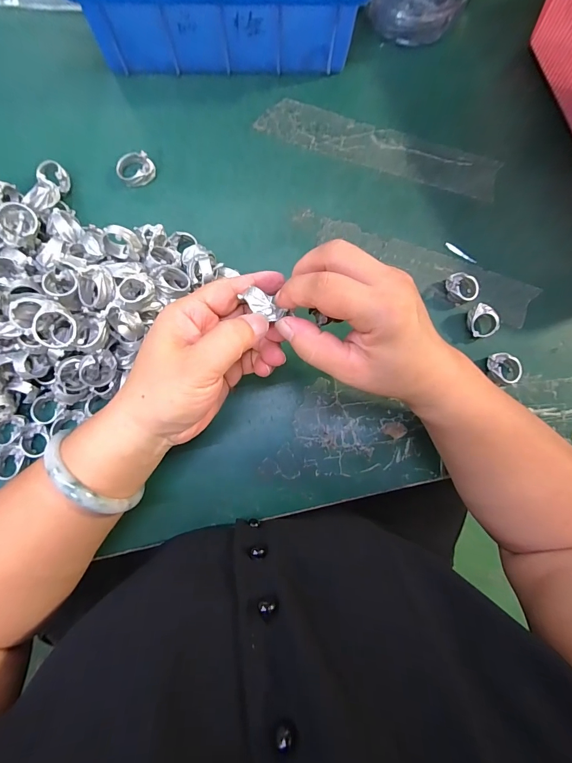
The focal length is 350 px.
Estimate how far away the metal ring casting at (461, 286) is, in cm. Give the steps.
Edge pixels: (444, 288), (479, 288)
Physical size ≈ 3.1 cm
Apparent size = 479 − 444 = 35 px
Distance from the camera = focal length × physical size ÷ apparent size = 350 × 3.1 ÷ 35 = 31.0 cm
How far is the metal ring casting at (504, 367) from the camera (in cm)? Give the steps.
Edge pixels: (485, 369), (523, 369)
Physical size ≈ 3.3 cm
Apparent size = 523 − 485 = 38 px
Distance from the camera = focal length × physical size ÷ apparent size = 350 × 3.3 ÷ 38 = 30.4 cm
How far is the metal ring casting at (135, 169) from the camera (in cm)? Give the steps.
Edge pixels: (115, 169), (156, 169)
Physical size ≈ 3.6 cm
Apparent size = 156 − 115 = 41 px
Distance from the camera = focal length × physical size ÷ apparent size = 350 × 3.6 ÷ 41 = 30.7 cm
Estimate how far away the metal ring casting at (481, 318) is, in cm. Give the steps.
Edge pixels: (481, 302), (481, 339)
Physical size ≈ 3.2 cm
Apparent size = 339 − 302 = 37 px
Distance from the camera = focal length × physical size ÷ apparent size = 350 × 3.2 ÷ 37 = 30.3 cm
